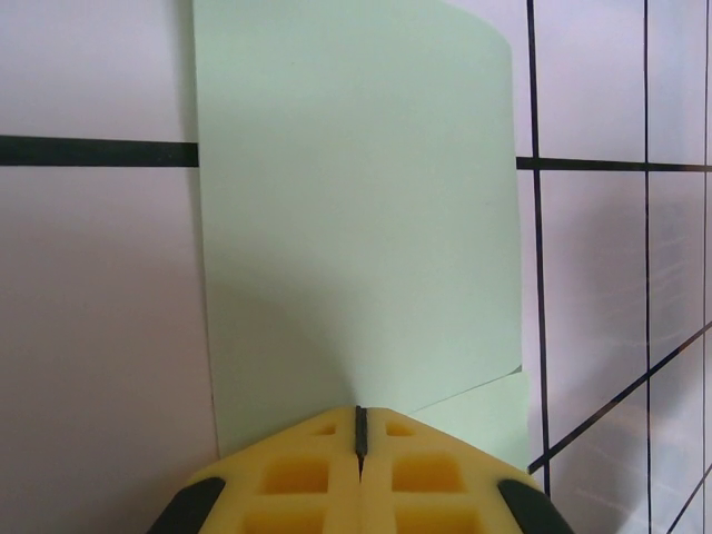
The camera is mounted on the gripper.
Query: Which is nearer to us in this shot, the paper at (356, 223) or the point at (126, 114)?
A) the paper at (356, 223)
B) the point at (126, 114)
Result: B) the point at (126, 114)
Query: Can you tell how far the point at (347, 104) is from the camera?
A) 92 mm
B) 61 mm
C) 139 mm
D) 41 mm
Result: A) 92 mm
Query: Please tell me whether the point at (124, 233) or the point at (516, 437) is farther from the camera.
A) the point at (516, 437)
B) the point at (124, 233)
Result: A) the point at (516, 437)
